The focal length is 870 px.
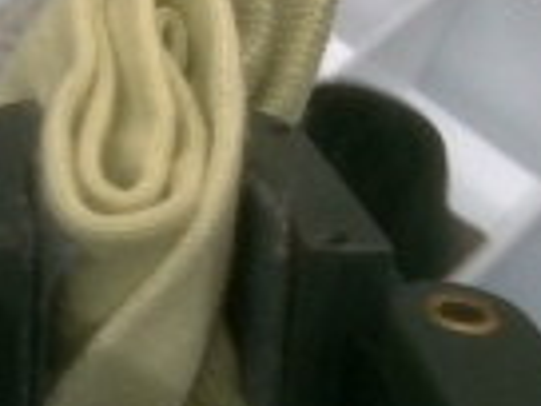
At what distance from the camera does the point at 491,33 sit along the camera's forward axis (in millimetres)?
292

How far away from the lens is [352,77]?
0.261 meters

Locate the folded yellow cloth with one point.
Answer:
(157, 137)

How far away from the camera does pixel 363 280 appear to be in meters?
0.077

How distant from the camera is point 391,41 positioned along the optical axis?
266 mm

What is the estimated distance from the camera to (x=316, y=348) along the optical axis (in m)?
0.078

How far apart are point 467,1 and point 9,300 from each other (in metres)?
0.245

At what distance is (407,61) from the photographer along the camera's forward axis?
0.295m

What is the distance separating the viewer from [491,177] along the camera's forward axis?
307mm

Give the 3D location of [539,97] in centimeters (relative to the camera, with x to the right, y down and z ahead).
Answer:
(8.0, -3.4, 29.7)

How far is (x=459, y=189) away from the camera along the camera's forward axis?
11.92 inches

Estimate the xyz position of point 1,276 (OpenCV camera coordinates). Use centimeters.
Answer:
(-2.2, 0.6, 6.9)
